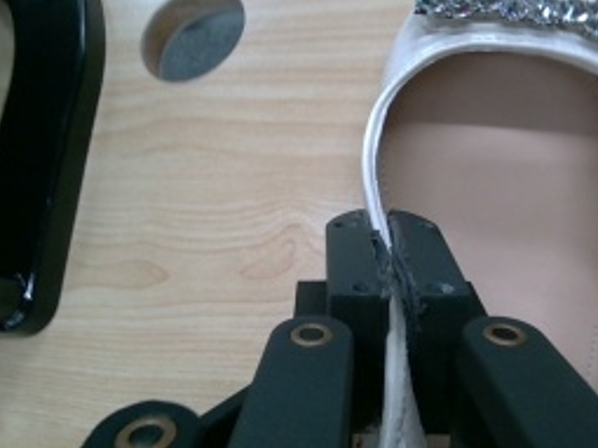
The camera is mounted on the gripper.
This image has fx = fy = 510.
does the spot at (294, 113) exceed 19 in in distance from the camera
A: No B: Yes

A

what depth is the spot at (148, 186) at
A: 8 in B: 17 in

A

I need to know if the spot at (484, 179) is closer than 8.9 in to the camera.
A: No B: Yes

B

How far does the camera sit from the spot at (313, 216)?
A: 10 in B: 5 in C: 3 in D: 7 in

D

